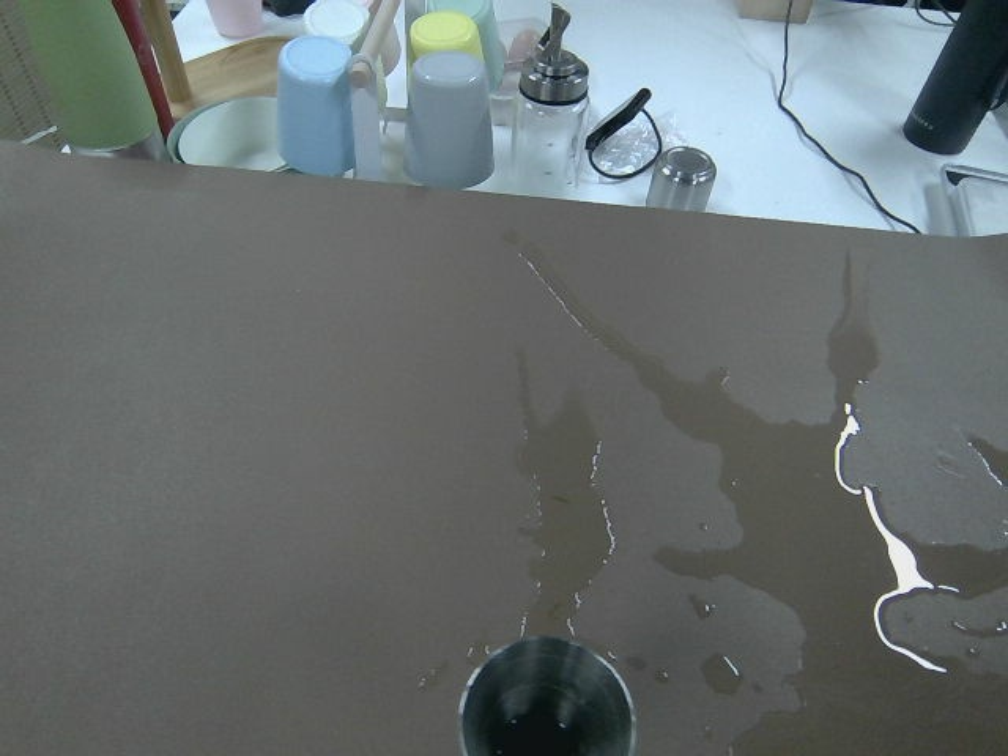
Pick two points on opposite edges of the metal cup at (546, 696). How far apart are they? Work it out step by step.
Actual span ≈ 4.6 cm
Edges: (462, 696), (629, 696)
Apparent span = 629 - 462 = 167 px
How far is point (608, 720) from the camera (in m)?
0.208
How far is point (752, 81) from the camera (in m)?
0.886
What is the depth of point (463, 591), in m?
0.340
